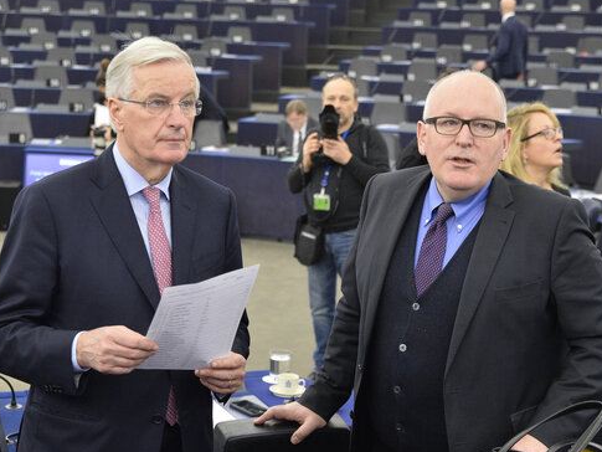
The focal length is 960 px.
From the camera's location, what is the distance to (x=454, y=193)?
1852 millimetres

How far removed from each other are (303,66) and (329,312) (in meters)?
9.51

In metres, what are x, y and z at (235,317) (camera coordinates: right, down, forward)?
(-0.13, 0.18, 1.89)

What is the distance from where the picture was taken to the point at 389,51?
1263 centimetres

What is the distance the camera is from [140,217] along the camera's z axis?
1965 mm

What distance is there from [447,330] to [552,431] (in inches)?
10.6

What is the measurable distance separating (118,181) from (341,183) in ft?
8.34

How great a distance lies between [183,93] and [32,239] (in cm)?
40

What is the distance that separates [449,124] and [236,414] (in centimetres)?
136

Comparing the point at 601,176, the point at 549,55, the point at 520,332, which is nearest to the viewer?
the point at 520,332

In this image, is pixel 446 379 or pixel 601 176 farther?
pixel 601 176

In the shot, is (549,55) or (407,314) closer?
(407,314)

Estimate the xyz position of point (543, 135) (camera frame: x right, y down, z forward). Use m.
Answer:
(0.78, -0.29, 3.10)

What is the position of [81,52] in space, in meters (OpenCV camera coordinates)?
(-2.83, -2.23, 12.52)

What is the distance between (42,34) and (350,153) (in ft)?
32.7

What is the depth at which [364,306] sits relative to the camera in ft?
6.28

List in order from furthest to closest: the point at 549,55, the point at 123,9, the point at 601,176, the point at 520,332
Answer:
1. the point at 123,9
2. the point at 549,55
3. the point at 601,176
4. the point at 520,332

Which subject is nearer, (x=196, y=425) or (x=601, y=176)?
(x=196, y=425)

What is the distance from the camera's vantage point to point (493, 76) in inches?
420

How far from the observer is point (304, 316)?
20.2 ft

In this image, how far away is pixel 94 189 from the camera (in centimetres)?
192

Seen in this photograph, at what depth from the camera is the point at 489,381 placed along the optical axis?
5.72ft

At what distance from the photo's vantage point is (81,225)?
1873mm
